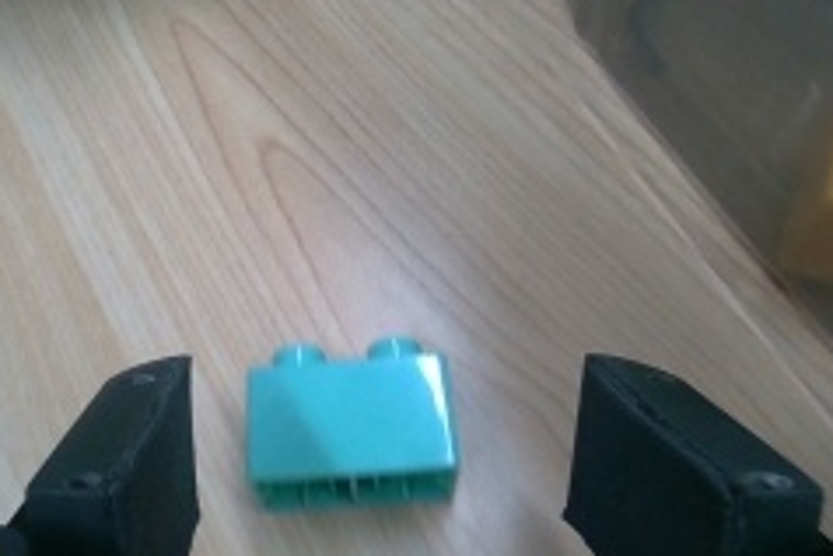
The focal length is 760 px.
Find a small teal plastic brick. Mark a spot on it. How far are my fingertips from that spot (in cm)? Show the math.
Where the fingertips would meet: at (384, 411), depth ≈ 11.2 cm
Small teal plastic brick: at (355, 445), depth ≈ 11.3 cm
Forward = object depth - fingertip depth = 11.3 - 11.2 = 0.1 cm
Right of the fingertips ≈ -0.4 cm
Down from the fingertips ≈ 0.5 cm
Straight-line distance = √(forward² + right² + down²) = √(0.1² + (-0.4)² + 0.5²) = 0.6 cm
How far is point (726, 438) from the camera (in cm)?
7.4
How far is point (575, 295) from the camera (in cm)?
13.9
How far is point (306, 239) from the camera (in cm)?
15.0
